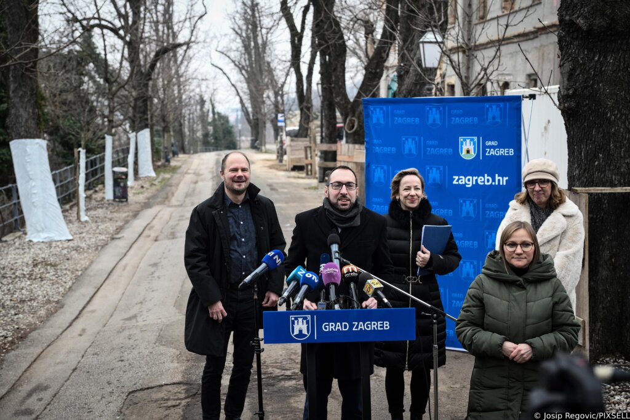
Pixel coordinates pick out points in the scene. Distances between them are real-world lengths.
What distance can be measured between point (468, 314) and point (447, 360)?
323cm

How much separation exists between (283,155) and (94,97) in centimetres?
1286

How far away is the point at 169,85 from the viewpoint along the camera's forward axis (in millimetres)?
44219

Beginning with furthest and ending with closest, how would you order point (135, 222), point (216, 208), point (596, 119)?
point (135, 222) > point (596, 119) > point (216, 208)

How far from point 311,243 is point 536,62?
1605 centimetres

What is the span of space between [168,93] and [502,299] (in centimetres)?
4512

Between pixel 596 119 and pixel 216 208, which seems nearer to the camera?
pixel 216 208

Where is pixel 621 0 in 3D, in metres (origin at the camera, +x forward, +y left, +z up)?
(6.00, -2.58, 1.77)

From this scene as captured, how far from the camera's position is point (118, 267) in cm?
1270

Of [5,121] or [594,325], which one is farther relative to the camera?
[5,121]

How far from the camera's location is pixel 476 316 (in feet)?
13.8

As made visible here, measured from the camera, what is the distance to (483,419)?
413cm

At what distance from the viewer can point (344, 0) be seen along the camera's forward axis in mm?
24297

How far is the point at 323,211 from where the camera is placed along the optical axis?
5004 millimetres

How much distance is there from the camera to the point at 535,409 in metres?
1.78

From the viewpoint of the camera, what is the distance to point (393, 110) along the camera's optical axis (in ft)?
23.6

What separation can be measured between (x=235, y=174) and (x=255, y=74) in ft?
174

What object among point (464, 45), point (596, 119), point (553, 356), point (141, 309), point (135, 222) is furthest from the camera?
point (135, 222)

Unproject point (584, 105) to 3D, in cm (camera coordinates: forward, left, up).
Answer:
(628, -238, 92)

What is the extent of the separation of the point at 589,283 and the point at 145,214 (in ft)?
51.0

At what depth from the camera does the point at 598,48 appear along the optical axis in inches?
243

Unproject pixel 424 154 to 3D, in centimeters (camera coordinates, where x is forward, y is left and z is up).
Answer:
(716, -110, 56)

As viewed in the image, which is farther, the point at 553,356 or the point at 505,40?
the point at 505,40
